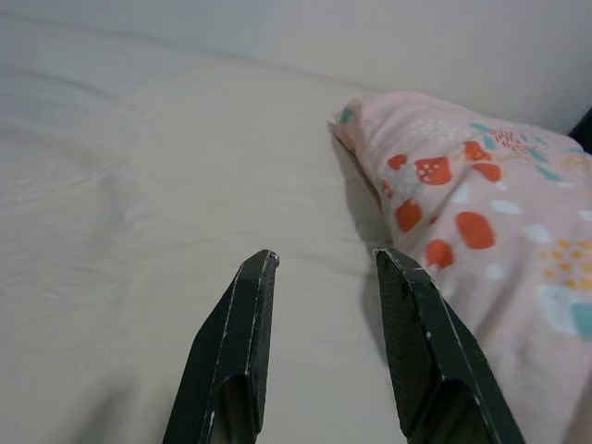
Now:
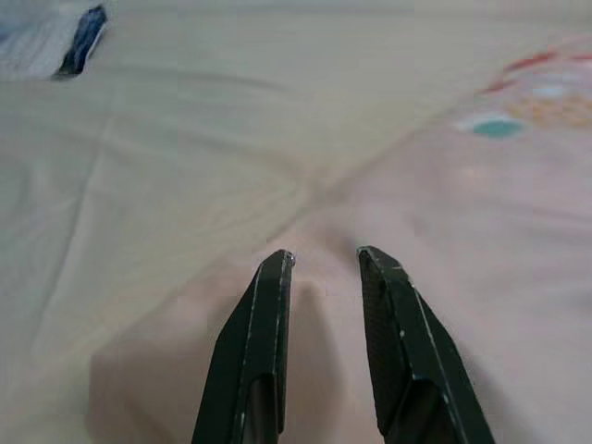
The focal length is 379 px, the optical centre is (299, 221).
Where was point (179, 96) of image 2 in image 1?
out of view
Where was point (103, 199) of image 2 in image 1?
out of view
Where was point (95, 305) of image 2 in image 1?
out of view
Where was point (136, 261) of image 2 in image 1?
out of view
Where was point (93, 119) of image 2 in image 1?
out of view
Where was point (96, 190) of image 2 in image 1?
out of view
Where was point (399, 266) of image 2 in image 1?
on the gripper
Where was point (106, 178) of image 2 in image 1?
out of view
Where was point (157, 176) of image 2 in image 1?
out of view
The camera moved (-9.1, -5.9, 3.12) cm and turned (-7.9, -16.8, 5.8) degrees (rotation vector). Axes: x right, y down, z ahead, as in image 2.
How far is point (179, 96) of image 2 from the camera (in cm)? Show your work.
In image 1: out of view, so can't triangulate
Depth ~ 50.8 cm
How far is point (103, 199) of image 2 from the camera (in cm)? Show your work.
In image 1: out of view, so can't triangulate
Depth ~ 37.8 cm
